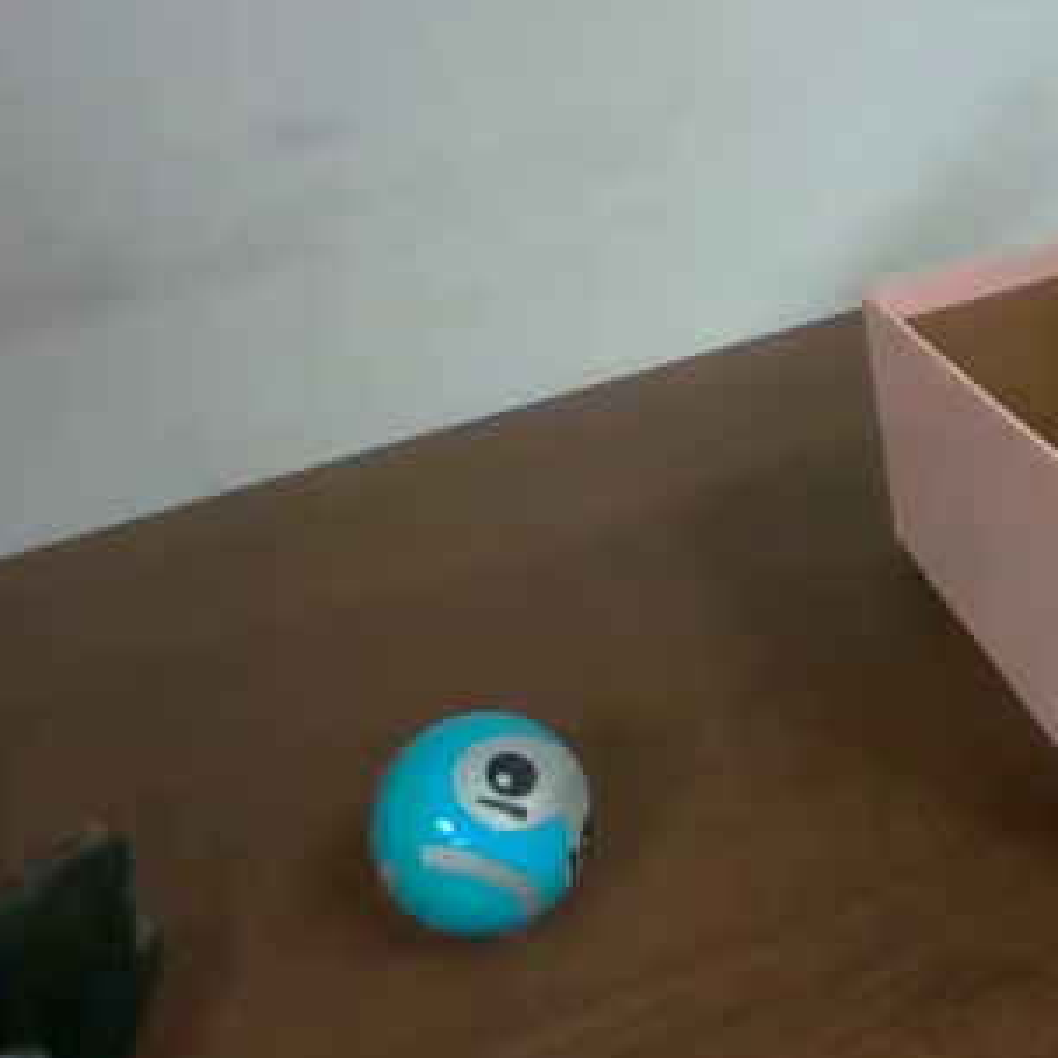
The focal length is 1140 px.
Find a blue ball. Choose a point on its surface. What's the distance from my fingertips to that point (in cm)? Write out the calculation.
Where the fingertips would meet: at (687, 886), depth ~ 9.5 cm
Blue ball: at (480, 818), depth ~ 28.6 cm
Ahead = object depth - fingertip depth = 28.6 - 9.5 = 19.1 cm
Right of the fingertips ~ -5.4 cm
Down from the fingertips ~ 5.0 cm
Distance = sqrt(ahead**2 + right**2 + down**2) = sqrt(19.1**2 + (-5.4)**2 + 5.0**2) = 20.5 cm
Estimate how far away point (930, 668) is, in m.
0.38
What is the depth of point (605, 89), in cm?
56.2
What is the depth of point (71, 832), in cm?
39.3
